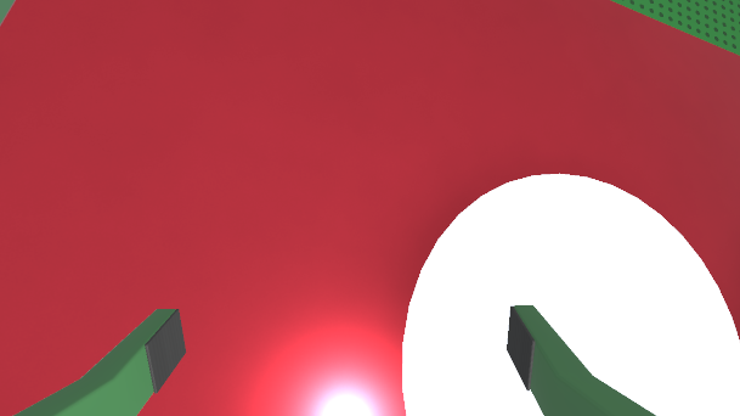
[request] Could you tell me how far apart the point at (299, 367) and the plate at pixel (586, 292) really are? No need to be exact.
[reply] about 0.14 m
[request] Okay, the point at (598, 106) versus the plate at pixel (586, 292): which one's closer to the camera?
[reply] the plate at pixel (586, 292)
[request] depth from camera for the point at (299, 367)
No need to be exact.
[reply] about 0.17 m
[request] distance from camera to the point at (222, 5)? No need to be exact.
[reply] about 0.20 m
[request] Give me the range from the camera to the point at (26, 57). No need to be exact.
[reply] about 0.17 m
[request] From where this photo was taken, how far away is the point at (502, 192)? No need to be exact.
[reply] about 0.18 m
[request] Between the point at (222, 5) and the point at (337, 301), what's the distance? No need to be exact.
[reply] about 0.15 m
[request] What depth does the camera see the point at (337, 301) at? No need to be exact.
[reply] about 0.18 m
